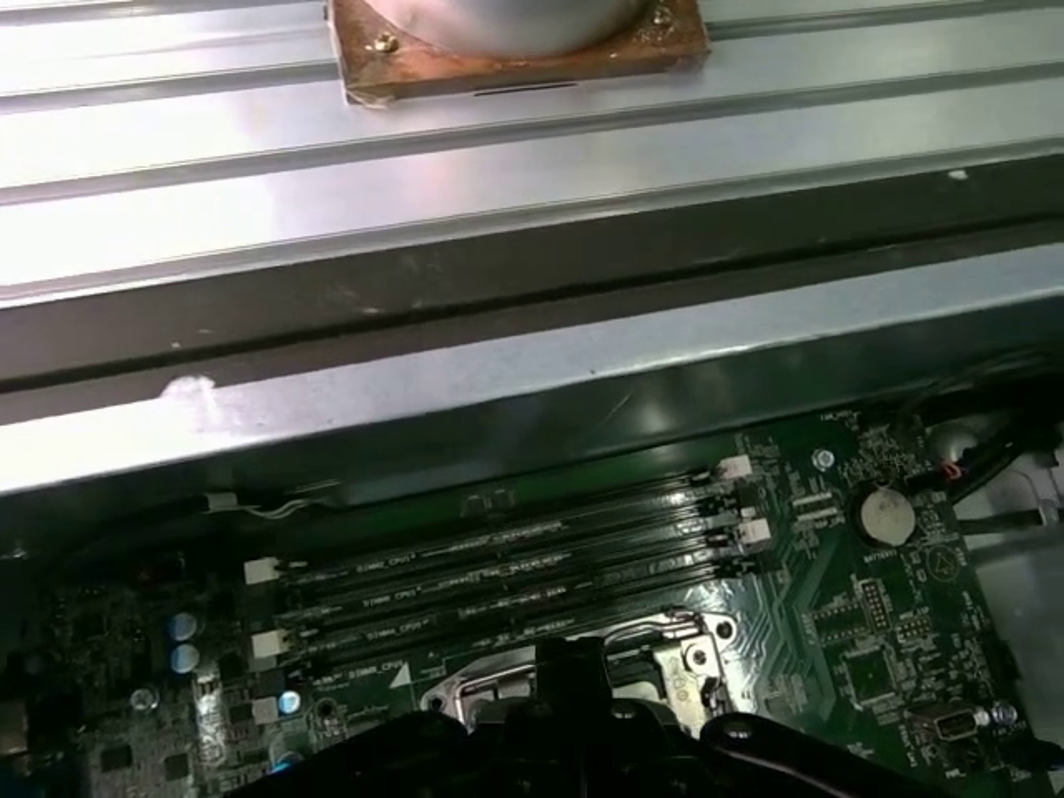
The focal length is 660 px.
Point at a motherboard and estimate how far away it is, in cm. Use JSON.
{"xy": [767, 569], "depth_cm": 22.2}
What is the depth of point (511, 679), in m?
0.202
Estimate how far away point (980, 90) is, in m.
0.306
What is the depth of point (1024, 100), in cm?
30.7
